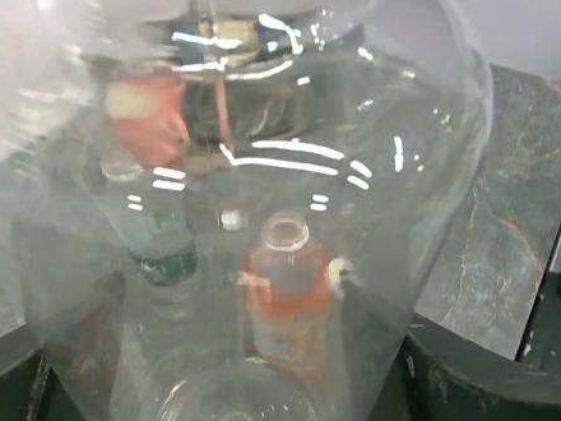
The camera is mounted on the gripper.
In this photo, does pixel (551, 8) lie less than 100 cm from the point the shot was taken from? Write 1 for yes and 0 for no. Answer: 1
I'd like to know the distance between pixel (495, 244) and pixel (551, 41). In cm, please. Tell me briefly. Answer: About 35.8 cm apart.
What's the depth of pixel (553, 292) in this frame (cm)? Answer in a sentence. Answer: It's about 52.3 cm away.
